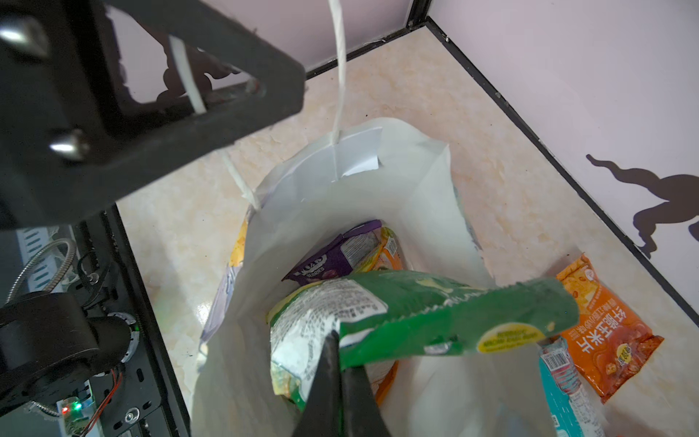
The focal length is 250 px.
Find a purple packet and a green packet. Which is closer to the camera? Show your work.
Purple packet: at (336, 260), depth: about 29.5 cm
Green packet: at (397, 314), depth: about 8.0 cm
Depths: 8.0 < 29.5
Answer: green packet
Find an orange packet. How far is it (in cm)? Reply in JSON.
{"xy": [612, 343], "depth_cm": 35.0}
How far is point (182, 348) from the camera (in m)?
0.339
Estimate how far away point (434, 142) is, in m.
0.152
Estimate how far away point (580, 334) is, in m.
0.359
